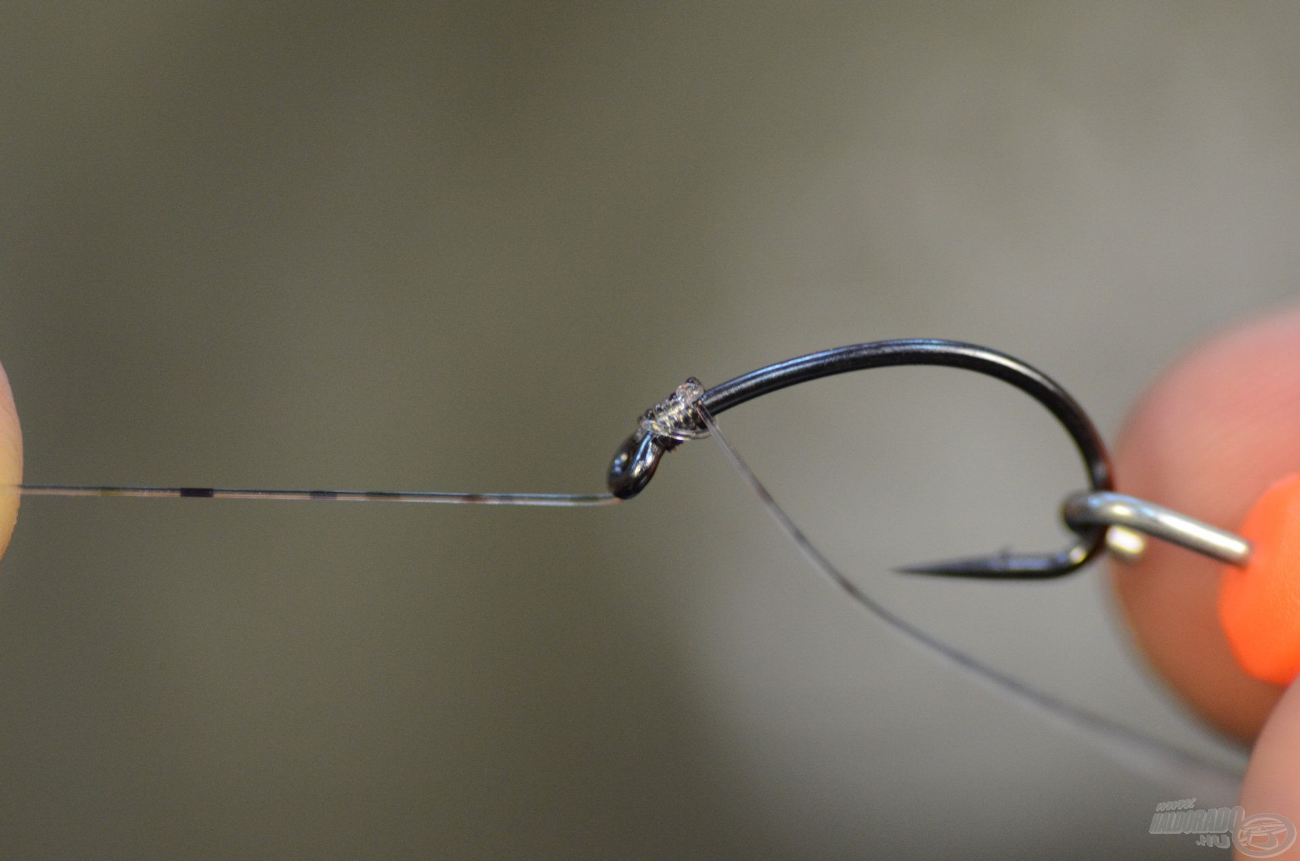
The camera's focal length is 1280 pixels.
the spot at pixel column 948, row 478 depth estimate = 0.072 m
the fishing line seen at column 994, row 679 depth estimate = 0.058 m
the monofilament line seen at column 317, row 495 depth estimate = 0.045 m
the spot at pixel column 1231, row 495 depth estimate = 0.053 m
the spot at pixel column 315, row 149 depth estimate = 0.066 m
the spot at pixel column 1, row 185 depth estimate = 0.047 m
